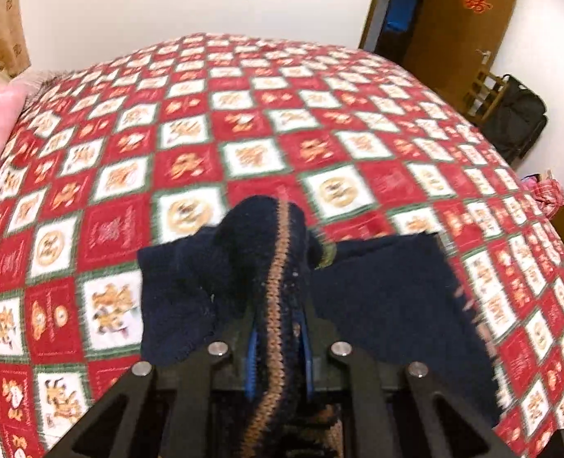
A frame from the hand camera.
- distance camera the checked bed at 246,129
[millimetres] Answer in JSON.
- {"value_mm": 387}
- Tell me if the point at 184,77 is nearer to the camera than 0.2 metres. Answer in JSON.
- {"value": false}
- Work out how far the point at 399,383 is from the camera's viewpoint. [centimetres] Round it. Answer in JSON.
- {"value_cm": 6}
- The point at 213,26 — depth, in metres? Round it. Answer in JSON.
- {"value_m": 1.18}
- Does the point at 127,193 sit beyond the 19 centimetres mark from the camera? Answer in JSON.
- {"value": true}
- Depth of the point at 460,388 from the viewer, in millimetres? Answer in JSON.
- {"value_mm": 166}
